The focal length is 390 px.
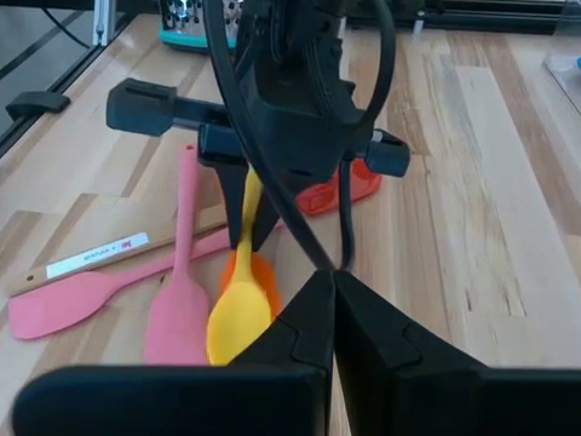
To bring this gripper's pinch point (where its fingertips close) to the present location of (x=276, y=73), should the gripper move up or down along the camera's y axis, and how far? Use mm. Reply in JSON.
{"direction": "up", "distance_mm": 89}

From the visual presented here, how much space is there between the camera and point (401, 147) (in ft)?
0.810

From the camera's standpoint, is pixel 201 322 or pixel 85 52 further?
pixel 85 52

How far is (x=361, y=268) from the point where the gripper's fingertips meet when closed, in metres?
0.183

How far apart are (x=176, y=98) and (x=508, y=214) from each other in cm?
27.1

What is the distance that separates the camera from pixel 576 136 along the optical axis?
1.277 feet

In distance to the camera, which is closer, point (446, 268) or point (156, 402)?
point (156, 402)

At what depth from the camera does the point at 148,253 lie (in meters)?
0.295

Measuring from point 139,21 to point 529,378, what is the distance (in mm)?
666

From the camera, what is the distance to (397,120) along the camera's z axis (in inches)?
16.09

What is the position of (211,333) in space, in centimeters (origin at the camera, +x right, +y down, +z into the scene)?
(-4.7, 6.9, 23.5)

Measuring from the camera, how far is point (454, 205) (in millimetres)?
328

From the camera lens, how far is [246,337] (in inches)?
9.02

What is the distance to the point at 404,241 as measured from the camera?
0.993 feet

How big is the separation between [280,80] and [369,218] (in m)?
0.163

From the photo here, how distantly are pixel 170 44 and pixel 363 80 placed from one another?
250mm

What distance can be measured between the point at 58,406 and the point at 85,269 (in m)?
0.279

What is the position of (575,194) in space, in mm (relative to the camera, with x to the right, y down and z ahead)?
(246, -20, 335)

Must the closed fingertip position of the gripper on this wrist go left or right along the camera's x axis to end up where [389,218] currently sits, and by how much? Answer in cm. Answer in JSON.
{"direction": "right", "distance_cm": 6.8}

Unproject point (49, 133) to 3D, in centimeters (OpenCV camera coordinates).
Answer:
(-24.2, -8.4, 39.5)

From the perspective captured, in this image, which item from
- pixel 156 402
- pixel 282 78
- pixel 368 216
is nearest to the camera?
pixel 156 402

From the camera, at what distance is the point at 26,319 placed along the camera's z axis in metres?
0.258

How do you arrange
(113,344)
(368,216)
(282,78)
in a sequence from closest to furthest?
(282,78), (113,344), (368,216)

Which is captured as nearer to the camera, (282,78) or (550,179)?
(282,78)

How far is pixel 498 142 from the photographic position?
1.260 feet

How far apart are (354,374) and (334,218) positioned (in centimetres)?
24.5

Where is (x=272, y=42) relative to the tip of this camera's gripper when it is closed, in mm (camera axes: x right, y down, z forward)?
(-21, -107, 89)
